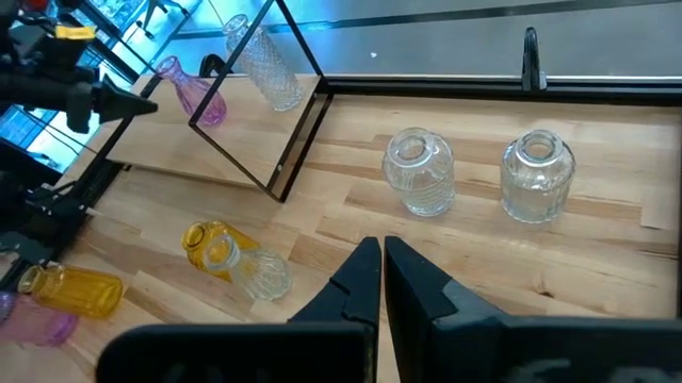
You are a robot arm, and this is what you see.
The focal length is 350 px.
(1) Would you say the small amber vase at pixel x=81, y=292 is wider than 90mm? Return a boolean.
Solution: false
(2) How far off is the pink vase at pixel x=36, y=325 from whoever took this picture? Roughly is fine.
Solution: about 480mm
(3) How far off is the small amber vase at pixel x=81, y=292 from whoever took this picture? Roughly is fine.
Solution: about 469mm
